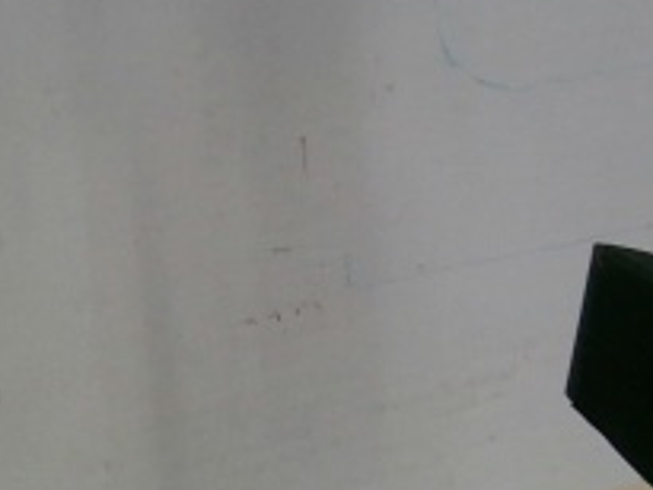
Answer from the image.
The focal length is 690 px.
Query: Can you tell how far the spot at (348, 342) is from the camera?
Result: 30.2 cm
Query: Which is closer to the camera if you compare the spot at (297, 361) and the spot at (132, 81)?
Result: the spot at (132, 81)
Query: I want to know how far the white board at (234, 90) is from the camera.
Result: 27.0 cm
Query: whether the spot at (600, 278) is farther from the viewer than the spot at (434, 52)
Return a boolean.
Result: false
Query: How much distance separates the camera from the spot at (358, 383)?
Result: 30.7 cm
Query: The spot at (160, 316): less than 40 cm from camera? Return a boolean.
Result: true
